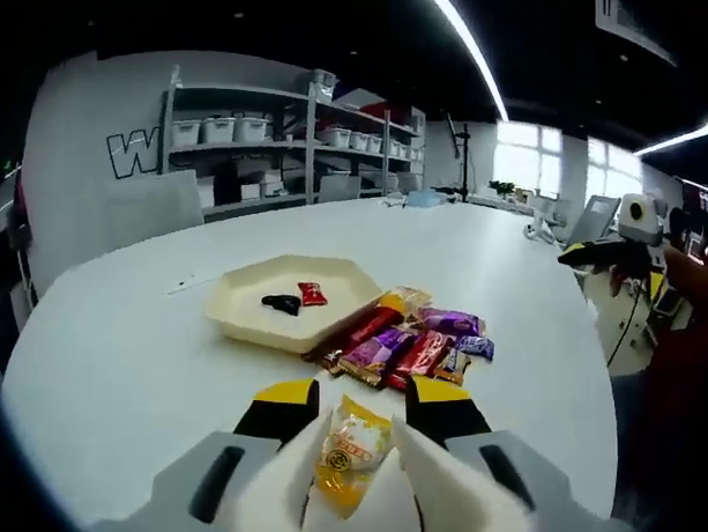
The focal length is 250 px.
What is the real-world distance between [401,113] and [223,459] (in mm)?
5020

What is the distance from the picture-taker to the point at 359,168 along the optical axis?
365.7 cm

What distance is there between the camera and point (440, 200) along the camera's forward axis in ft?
4.750

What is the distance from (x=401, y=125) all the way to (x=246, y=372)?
4.671 m

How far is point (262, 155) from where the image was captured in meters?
2.547

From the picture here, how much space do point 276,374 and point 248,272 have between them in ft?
0.603

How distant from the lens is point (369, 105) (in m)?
3.455

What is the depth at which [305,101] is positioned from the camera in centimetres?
212.6

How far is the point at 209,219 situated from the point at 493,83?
4118 mm

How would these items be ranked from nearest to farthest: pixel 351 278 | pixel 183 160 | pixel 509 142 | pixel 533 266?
pixel 351 278 → pixel 533 266 → pixel 183 160 → pixel 509 142

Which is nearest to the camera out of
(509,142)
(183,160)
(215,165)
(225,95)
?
(225,95)

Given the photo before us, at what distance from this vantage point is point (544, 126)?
3.418 meters

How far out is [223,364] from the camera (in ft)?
0.630

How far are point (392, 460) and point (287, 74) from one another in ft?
11.468

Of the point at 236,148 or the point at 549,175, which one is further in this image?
the point at 549,175

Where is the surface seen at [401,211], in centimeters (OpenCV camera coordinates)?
(21.7, -25.3, 109.4)

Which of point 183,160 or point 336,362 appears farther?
point 183,160

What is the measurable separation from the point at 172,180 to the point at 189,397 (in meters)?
1.001

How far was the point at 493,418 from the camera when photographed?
0.137 metres

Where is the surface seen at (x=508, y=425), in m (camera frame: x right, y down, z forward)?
(0.116, 0.119, 0.127)

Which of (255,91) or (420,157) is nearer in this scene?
(255,91)

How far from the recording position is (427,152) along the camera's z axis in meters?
5.093

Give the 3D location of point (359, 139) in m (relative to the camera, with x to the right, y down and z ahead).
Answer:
(0.066, -1.611, 2.820)
